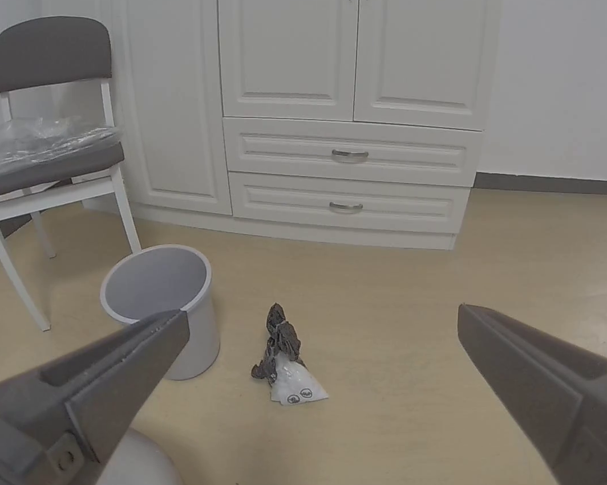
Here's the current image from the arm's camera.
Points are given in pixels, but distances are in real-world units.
distance from pixel (x=172, y=236) to pixel (x=197, y=281) is roughly 49.6 centimetres
The z-distance from the camera to pixel (x=235, y=154) is 90.2 centimetres.
Seen from the camera, of pixel (x=392, y=179) and pixel (x=197, y=281) the further one is pixel (x=392, y=179).
The camera's distance to pixel (x=247, y=409) comes out to 60.6 centimetres.
The image puts pixel (x=172, y=236) at a depth of 108.6 centimetres.
Pixel (x=304, y=142) appears at a camera distance of 84.0 centimetres.
Pixel (x=501, y=93) appears at a camera distance of 109.2 centimetres.
The actual distance between pixel (x=235, y=154) and pixel (x=501, y=93) is close to 122.9 centimetres.
